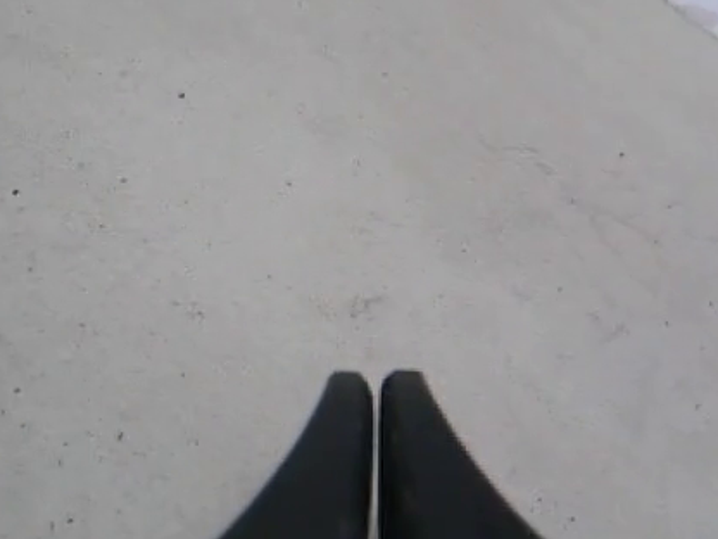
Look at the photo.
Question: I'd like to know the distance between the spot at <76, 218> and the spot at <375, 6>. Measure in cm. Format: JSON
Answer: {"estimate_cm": 17.4}

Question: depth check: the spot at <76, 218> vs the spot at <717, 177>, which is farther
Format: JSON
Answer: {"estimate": "spot at <717, 177>"}

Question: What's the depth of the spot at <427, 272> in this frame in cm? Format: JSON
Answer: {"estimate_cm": 33.3}

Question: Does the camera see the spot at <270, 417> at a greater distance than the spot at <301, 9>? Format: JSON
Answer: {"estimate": false}

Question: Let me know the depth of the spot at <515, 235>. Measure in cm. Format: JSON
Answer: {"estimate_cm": 35.2}

